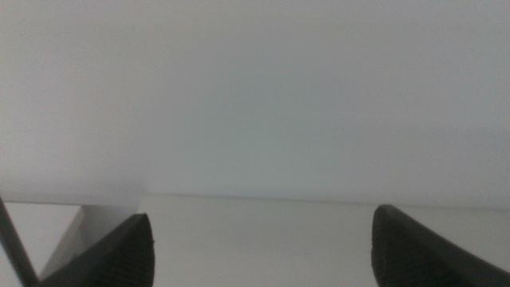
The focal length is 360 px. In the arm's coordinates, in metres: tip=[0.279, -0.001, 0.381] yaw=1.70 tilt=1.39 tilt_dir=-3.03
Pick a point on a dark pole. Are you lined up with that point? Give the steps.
Dark pole: at (9, 239)
Going straight down, the gripper lands: below the image
Error right in the image ≈ -0.265 m
Error up in the image ≈ 0.198 m
Image right, in the arm's axes = (cos(yaw), sin(yaw)) = (cos(1.70), sin(1.70)) = (-0.129, 0.992)
Image up, in the arm's axes = (-sin(yaw), cos(yaw)) = (-0.992, -0.129)
Move = error right · image right + error up · image up = -0.265 · (-0.129, 0.992) + 0.198 · (-0.992, -0.129) = (-0.162, -0.288) m
Target = tip + move = (0.279, -0.001) + (-0.162, -0.288) = (0.117, -0.289) m
Length of the move = √((-0.162)² + (-0.288)²) = 0.330 m
Lined up (within 0.02 m)? 0.330 ≥ 0.02, so no
